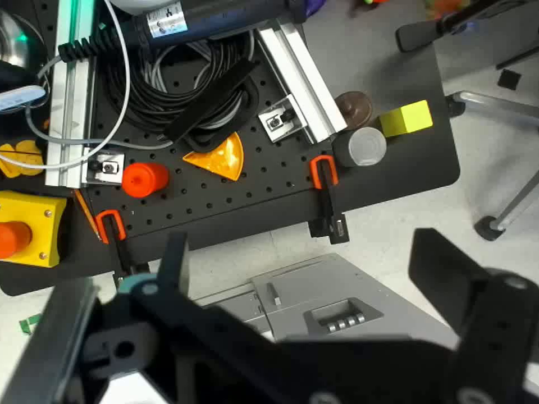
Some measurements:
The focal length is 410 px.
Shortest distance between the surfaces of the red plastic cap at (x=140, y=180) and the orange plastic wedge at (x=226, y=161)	24 mm
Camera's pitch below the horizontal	79 deg
